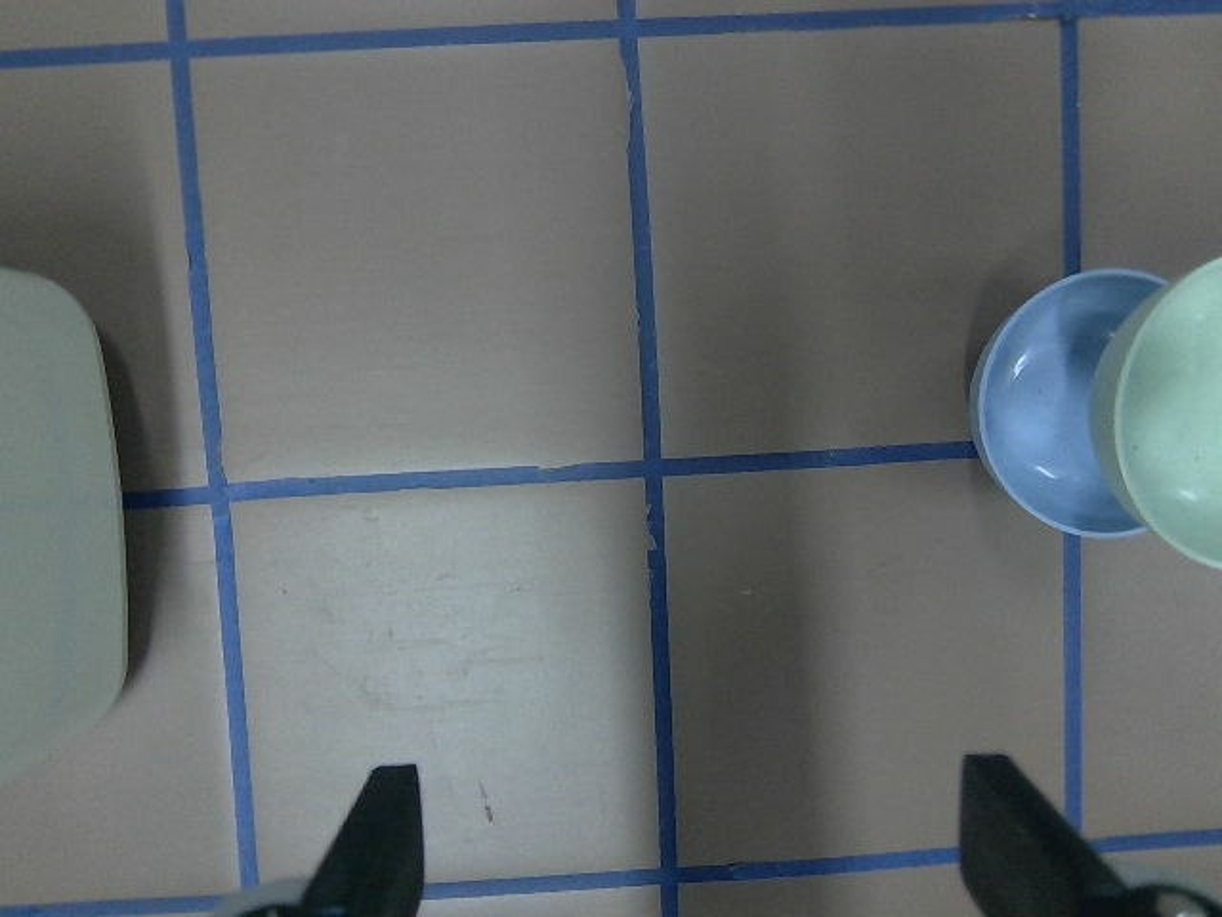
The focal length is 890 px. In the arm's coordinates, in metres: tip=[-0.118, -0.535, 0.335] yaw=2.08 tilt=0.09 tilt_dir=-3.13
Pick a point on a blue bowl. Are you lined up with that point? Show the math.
Blue bowl: at (1037, 367)
Where the gripper would land: (616, 545)
Error right in the picture ≈ 0.235 m
Error up in the picture ≈ 0.095 m
Picture right, in the arm's axes = (cos(yaw), sin(yaw)) = (cos(2.08), sin(2.08)) = (-0.487, 0.873)
Picture up, in the arm's axes = (-sin(yaw), cos(yaw)) = (-0.873, -0.487)
Move = error right * picture right + error up * picture up = 0.235 * (-0.487, 0.873) + 0.095 * (-0.873, -0.487) = (-0.197, 0.159) m
Goal = tip + move = (-0.118, -0.535) + (-0.197, 0.159) = (-0.315, -0.376) m
Distance to move = sqrt((-0.197)^2 + 0.159^2) = 0.253 m
Lined up (within 0.02 m)? 0.253 >= 0.02, so no
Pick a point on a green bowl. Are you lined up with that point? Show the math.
Green bowl: at (1156, 402)
Where the gripper would land: (616, 545)
Error right in the picture ≈ 0.287 m
Error up in the picture ≈ 0.075 m
Picture right, in the arm's axes = (cos(yaw), sin(yaw)) = (cos(2.08), sin(2.08)) = (-0.487, 0.873)
Picture up, in the arm's axes = (-sin(yaw), cos(yaw)) = (-0.873, -0.487)
Move = error right * picture right + error up * picture up = 0.287 * (-0.487, 0.873) + 0.075 * (-0.873, -0.487) = (-0.205, 0.214) m
Goal = tip + move = (-0.118, -0.535) + (-0.205, 0.214) = (-0.323, -0.321) m
Distance to move = sqrt((-0.205)^2 + 0.214^2) = 0.296 m
Lined up (within 0.02 m)? 0.296 >= 0.02, so no
